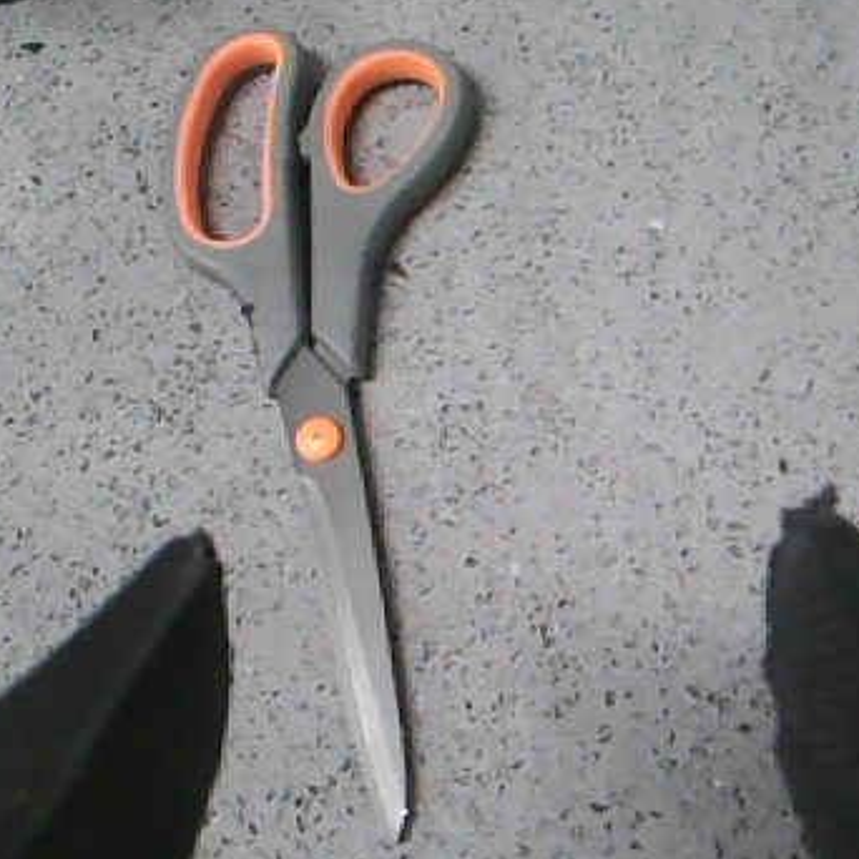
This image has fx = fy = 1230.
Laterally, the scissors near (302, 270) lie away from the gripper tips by 4.5 cm left.
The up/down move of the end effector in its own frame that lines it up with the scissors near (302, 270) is 2.8 cm down.
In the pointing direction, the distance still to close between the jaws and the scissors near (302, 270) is 17.2 cm.
